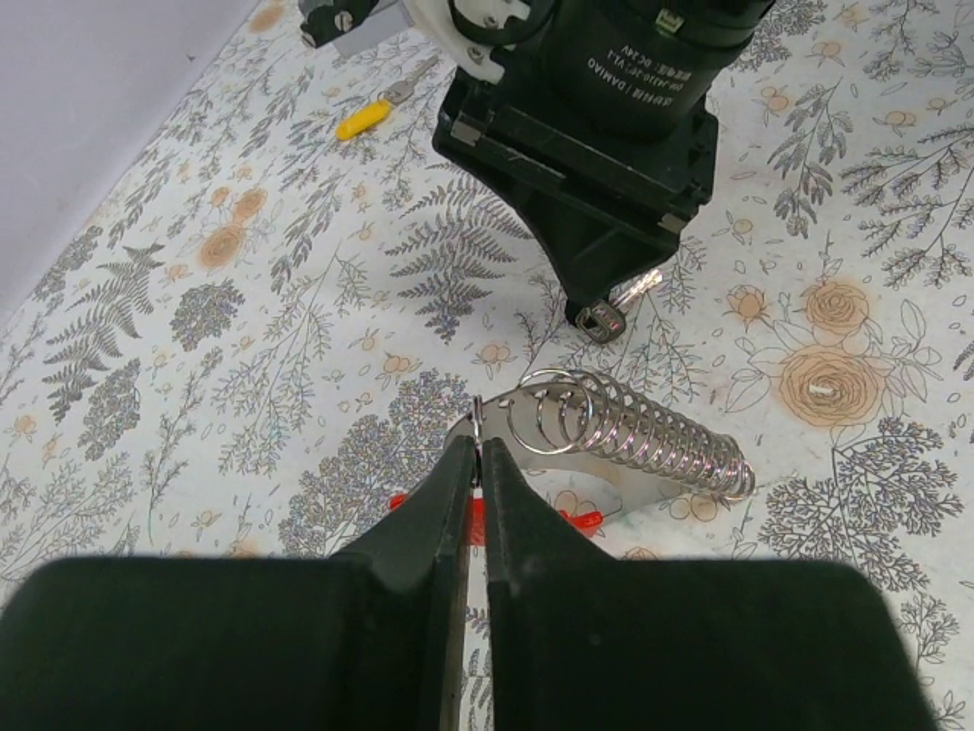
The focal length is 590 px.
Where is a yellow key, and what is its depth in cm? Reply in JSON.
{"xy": [362, 121], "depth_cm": 44.6}
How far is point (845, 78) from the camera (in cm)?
32.8
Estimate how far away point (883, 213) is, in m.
0.286
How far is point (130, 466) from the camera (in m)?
0.374
